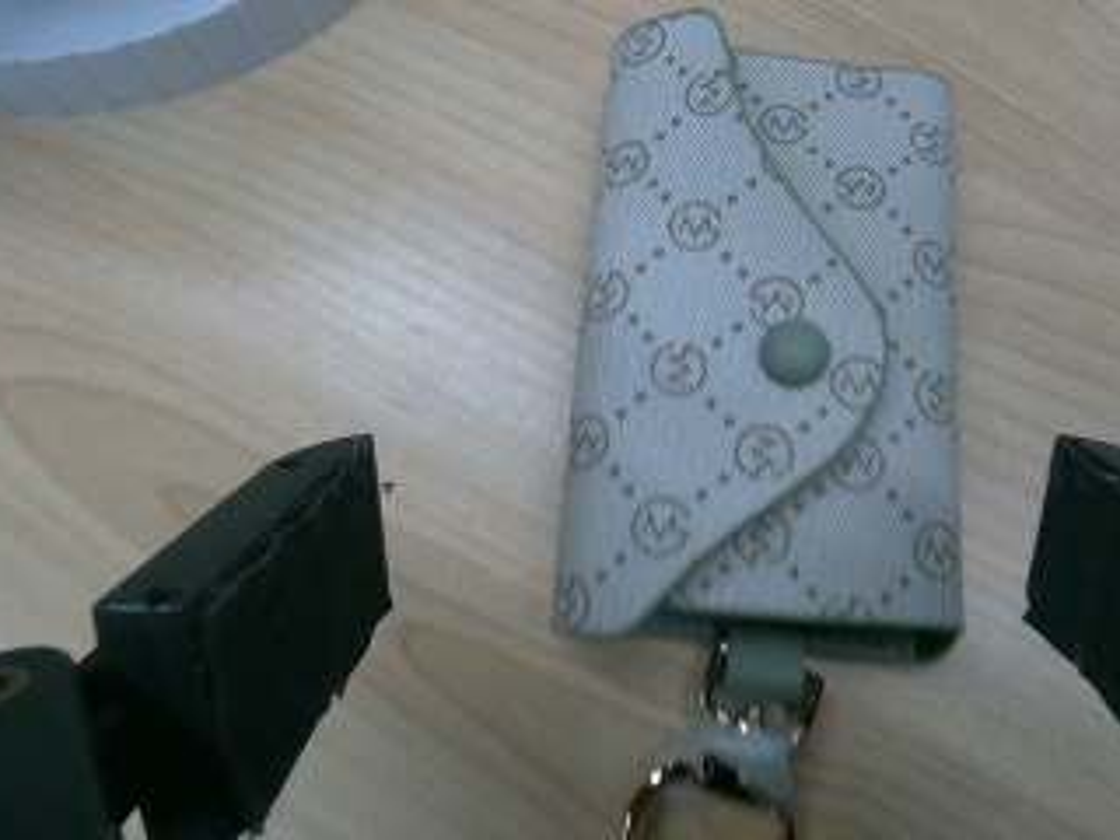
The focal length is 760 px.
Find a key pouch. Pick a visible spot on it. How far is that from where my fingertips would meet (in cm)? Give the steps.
Where the fingertips would meet: pixel (703, 463), depth ≈ 11.2 cm
Key pouch: pixel (768, 341), depth ≈ 11.5 cm
Forward = object depth - fingertip depth = 11.5 - 11.2 = 0.3 cm
Right of the fingertips ≈ 1.0 cm
Down from the fingertips ≈ -1.8 cm
Distance = √(forward² + right² + down²) = √(0.3² + 1.0² + (-1.8)²) = 2.1 cm
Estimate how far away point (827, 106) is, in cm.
13.6
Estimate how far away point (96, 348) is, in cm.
14.2
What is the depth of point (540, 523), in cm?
13.5
